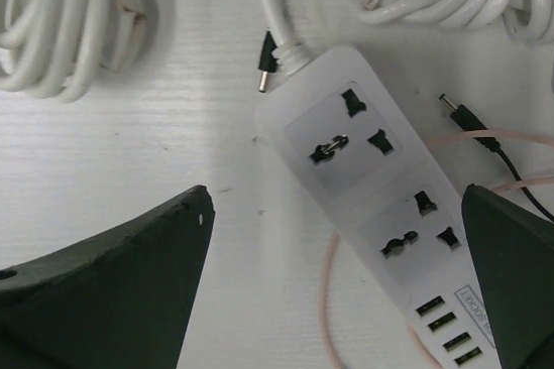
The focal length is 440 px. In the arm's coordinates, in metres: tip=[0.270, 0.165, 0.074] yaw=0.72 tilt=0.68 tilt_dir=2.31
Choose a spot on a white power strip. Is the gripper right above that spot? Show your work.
White power strip: pixel (333, 124)
Spot straight below the gripper: (337, 172)
Offset right in the picture ≈ -0.002 m
Offset up in the picture ≈ 0.019 m
Picture right, in the arm's axes = (cos(yaw), sin(yaw)) = (cos(0.72), sin(0.72)) = (0.752, 0.659)
Picture up, in the arm's axes = (-sin(yaw), cos(yaw)) = (-0.659, 0.752)
Move = offset right * picture right + offset up * picture up = -0.002 * (0.752, 0.659) + 0.019 * (-0.659, 0.752) = (-0.014, 0.013) m
Target = tip + move = (0.270, 0.165) + (-0.014, 0.013) = (0.256, 0.178) m
Length of the move = sqrt((-0.014)^2 + 0.013^2) = 0.019 m
Lined up (within 0.02 m)? 0.019 < 0.02, so yes
